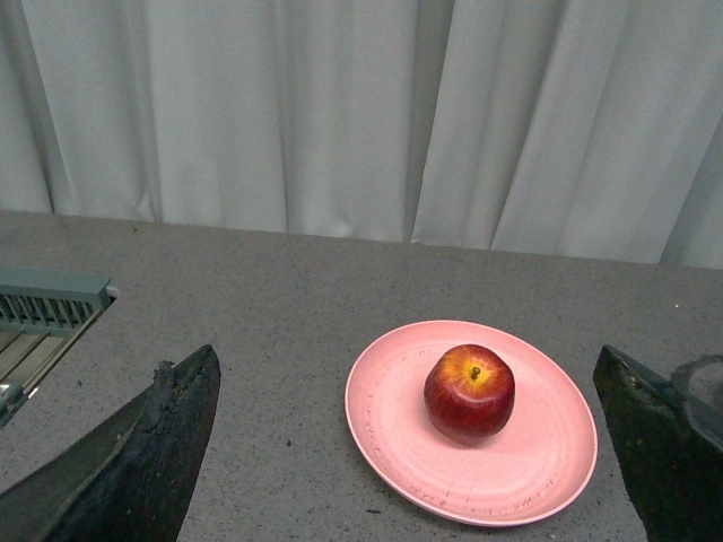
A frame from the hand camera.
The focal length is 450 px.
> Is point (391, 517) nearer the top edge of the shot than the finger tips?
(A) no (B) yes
(A) no
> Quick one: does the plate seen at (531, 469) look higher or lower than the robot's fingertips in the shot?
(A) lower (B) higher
(A) lower
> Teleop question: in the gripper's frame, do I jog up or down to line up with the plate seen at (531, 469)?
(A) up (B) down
(B) down
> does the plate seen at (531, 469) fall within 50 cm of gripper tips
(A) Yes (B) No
(A) Yes
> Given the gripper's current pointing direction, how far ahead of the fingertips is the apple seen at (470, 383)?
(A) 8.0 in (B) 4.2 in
(A) 8.0 in
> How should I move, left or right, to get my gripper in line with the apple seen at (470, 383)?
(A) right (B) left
(A) right
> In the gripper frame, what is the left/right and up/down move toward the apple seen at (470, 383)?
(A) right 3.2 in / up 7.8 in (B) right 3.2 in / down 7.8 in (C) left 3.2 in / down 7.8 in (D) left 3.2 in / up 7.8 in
(B) right 3.2 in / down 7.8 in
